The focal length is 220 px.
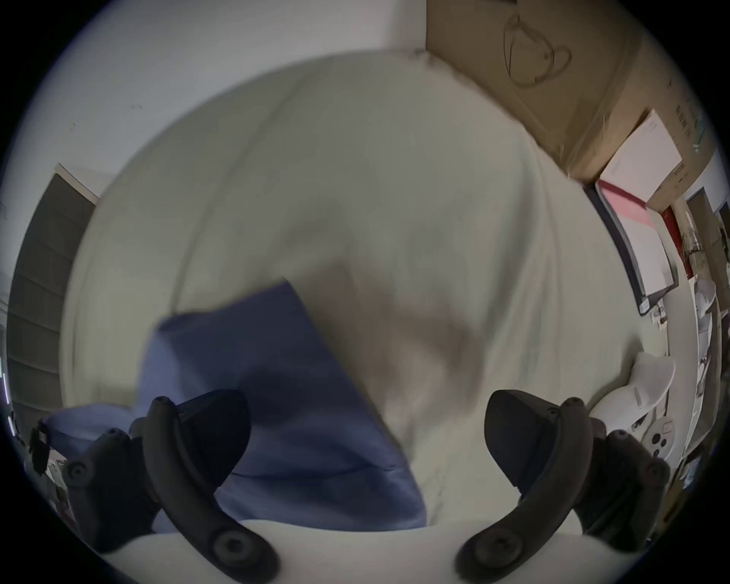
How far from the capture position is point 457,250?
123 mm

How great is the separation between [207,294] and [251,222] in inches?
2.42

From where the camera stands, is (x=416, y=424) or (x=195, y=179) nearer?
(x=416, y=424)

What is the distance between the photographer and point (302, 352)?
0.105 metres

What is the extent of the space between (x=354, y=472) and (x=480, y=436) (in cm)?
7.2

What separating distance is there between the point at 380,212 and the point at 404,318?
0.071m

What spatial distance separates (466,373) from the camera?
102 millimetres

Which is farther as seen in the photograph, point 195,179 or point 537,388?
point 195,179

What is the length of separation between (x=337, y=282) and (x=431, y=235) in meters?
0.065

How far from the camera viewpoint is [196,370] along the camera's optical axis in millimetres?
99

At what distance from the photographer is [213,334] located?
0.354ft

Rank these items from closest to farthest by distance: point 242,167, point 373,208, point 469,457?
point 469,457 < point 373,208 < point 242,167

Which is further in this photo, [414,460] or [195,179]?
[195,179]

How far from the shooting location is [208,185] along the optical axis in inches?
6.47

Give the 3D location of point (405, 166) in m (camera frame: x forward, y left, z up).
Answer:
(0.148, -0.031, 0.097)

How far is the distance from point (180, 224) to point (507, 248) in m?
0.277

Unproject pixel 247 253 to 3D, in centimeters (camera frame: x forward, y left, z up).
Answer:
(13.3, 8.1, 2.7)

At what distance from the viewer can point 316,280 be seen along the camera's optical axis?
0.405ft

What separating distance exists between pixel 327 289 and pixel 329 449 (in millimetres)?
90

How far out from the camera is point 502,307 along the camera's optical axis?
0.111 meters

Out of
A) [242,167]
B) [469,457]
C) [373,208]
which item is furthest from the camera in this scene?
[242,167]

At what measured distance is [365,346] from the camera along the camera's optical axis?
0.110 m

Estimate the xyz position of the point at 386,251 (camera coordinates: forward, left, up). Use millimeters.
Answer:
(126, -13, 24)
